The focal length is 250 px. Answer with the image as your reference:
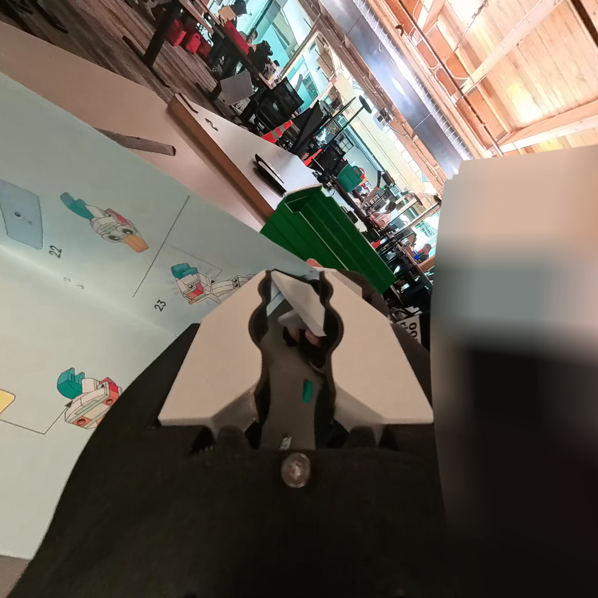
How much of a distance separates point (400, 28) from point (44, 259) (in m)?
6.900

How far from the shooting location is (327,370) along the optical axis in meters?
0.076

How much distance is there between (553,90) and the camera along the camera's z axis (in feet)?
11.192

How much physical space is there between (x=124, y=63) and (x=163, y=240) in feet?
10.566

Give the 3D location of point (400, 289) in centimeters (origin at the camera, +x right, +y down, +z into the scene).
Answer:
(191.3, -18.0, 475.0)

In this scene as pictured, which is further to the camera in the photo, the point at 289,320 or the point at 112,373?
the point at 289,320

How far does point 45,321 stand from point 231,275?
0.115 m

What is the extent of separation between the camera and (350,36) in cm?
494.8

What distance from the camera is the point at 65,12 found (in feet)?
6.354

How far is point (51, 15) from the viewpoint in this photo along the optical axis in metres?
1.701

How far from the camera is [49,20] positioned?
65.93 inches

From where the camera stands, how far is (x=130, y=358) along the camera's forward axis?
177mm

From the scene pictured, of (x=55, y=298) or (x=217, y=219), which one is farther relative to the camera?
(x=55, y=298)

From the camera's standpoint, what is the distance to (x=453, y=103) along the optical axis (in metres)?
4.796

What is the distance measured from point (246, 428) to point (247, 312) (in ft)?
0.137

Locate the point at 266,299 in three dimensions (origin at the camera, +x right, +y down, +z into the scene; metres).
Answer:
(-0.016, 0.000, 0.119)

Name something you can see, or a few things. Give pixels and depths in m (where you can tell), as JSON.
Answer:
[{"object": "page", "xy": [97, 290], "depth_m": 0.182}, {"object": "green bin", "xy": [325, 240]}]

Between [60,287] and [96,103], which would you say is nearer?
[60,287]
